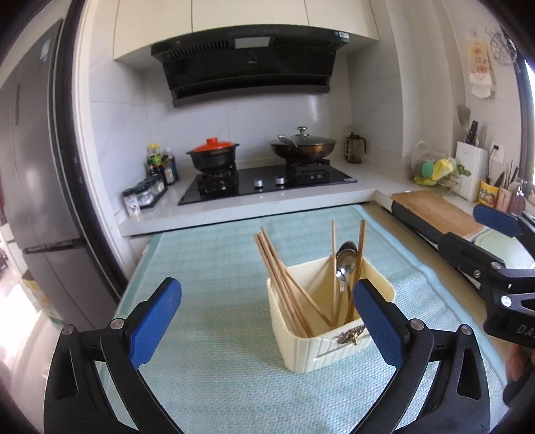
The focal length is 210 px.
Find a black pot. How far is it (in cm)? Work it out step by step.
Position in the image: (220, 159)
Endpoints: (192, 162), (235, 155)
Size in pixels = sqrt((235 - 192)^2 + (162 - 155)^2) = 44 px
Physical size ≈ 19.5 cm
Depth = focal length * physical size / size in pixels = 210 * 19.5 / 44 = 93.1 cm
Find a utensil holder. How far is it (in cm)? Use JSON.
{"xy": [303, 355], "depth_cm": 21.7}
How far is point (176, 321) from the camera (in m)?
0.362
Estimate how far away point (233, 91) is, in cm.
92.9
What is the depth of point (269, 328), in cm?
34.6
